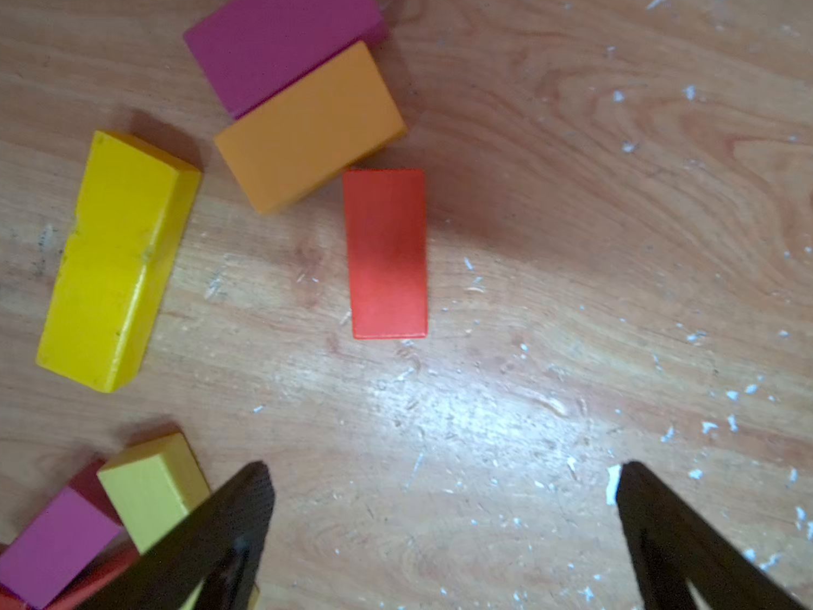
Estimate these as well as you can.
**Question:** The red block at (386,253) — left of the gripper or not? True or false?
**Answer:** True.

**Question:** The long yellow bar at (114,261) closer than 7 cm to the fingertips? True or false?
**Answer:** False.

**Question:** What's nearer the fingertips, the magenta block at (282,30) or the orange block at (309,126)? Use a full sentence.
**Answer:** Between the magenta block at (282,30) and the orange block at (309,126), the closer to the fingers is the orange block.

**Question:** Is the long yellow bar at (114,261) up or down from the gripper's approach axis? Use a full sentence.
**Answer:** In the gripper's frame, pointing straight at the long yellow bar at (114,261) requires the gripper to move up.

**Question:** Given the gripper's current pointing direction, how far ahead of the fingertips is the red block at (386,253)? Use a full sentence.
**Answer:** The fingertips would draw level with the red block at (386,253) after a forward move of 5.9 cm.

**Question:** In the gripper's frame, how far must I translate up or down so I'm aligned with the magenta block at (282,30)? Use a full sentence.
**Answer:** The gripper's vertical error to the magenta block at (282,30), expressed in its own frame, is 10.0 cm up.

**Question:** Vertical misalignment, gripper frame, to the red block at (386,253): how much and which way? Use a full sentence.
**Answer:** Viewed through the wrist-mounted camera, the red block at (386,253) is displaced vertically from the gripper's boresight by 3.4 cm up.

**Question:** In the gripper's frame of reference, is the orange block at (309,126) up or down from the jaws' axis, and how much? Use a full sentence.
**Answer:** The up/down move of the end effector in its own frame that lines it up with the orange block at (309,126) is 7.4 cm up.

